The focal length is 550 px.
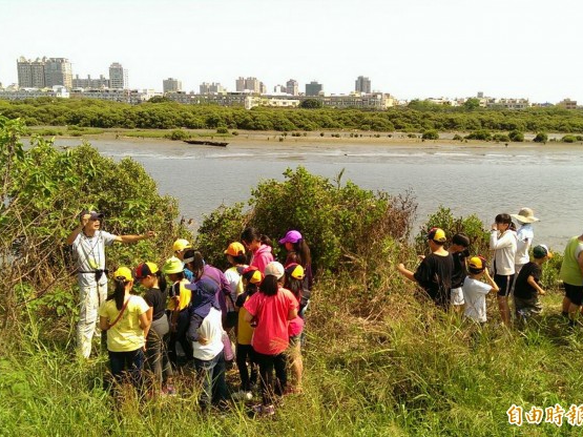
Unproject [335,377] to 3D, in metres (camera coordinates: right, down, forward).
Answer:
(0.40, 1.45, 5.02)

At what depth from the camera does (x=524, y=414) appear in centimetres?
440

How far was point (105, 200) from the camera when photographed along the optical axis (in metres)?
7.76

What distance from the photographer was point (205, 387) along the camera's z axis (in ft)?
15.5

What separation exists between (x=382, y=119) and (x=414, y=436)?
62.6 metres

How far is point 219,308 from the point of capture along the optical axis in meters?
4.92

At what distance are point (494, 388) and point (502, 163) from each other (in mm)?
30695

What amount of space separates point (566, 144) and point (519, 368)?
48906mm

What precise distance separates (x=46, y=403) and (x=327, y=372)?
2.43 meters

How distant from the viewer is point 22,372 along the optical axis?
475cm

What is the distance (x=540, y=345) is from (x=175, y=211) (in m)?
5.57

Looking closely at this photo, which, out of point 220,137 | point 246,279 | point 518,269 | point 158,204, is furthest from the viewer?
point 220,137

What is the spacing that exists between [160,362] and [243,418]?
3.26 ft

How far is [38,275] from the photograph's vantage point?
672 cm

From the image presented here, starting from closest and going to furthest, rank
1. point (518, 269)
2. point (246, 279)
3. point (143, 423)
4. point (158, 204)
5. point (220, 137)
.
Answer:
point (143, 423) < point (246, 279) < point (518, 269) < point (158, 204) < point (220, 137)

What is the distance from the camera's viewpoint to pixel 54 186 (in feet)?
18.1

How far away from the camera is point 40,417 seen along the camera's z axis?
4.30m

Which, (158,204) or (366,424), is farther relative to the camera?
(158,204)

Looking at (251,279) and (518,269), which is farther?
(518,269)

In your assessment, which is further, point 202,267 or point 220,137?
point 220,137

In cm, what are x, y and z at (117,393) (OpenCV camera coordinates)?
(-148, 149, 467)

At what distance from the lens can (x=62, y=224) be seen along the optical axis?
22.3 ft

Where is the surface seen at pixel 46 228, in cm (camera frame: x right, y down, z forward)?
(-272, 11, 610)
